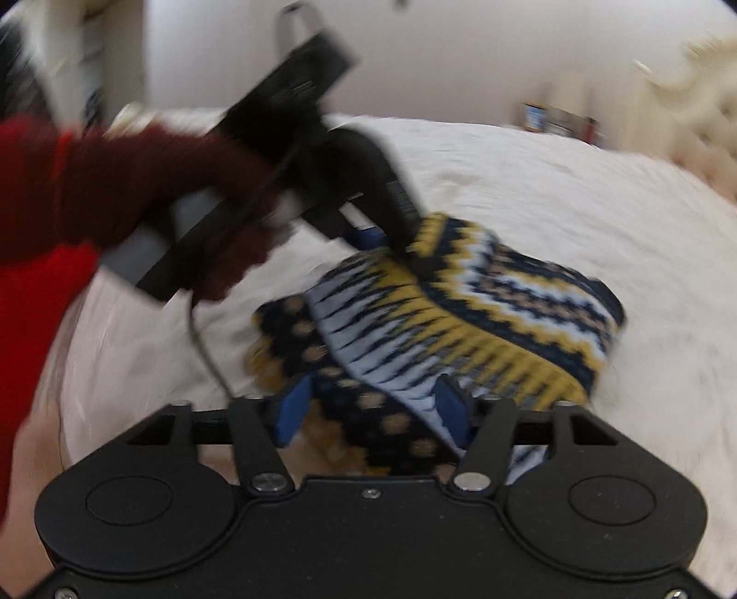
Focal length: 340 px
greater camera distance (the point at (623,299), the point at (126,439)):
point at (623,299)
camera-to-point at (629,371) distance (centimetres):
20.6
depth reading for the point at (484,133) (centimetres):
57.2
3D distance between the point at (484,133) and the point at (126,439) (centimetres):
67.9
